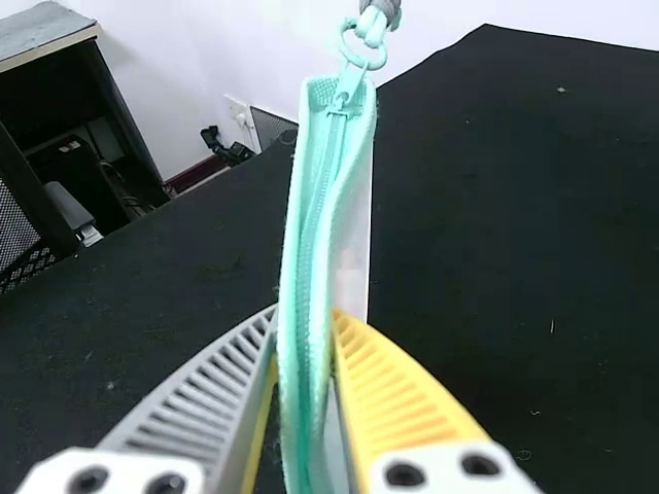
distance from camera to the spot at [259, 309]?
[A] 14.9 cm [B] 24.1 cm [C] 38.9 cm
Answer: C
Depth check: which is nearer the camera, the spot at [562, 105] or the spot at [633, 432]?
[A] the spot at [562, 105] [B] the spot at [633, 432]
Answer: B
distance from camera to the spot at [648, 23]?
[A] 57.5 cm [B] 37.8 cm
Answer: A
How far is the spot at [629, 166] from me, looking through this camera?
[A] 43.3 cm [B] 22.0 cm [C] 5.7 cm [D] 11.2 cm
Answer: A
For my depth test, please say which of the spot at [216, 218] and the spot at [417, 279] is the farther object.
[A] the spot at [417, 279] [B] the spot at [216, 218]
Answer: B
